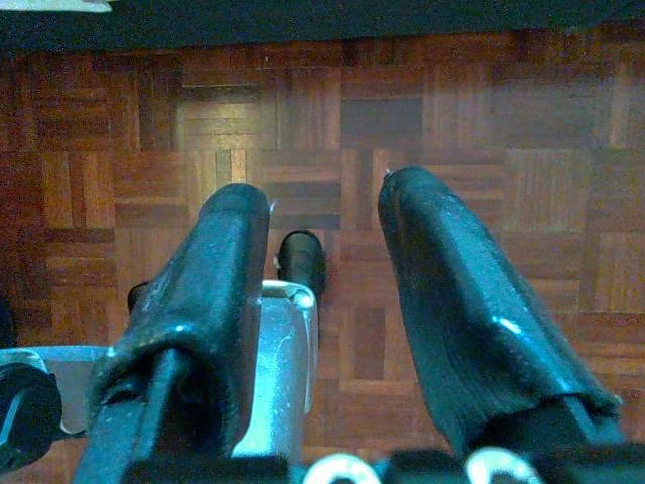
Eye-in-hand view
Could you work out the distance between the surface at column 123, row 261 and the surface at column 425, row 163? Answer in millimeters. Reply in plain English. 534 mm
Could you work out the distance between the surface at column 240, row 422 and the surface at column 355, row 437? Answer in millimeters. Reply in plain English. 716 mm
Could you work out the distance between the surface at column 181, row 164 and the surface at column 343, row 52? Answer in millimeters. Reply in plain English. 316 mm
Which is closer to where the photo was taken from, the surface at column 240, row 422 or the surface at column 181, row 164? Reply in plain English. The surface at column 240, row 422 sits closer.
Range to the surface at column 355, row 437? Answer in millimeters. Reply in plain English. Maybe 704 mm.
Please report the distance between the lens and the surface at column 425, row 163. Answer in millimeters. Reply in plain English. 644 mm or so.
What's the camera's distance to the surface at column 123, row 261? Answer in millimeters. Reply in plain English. Somewhere near 689 mm.
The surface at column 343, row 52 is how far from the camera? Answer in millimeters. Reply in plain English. That's 625 mm.
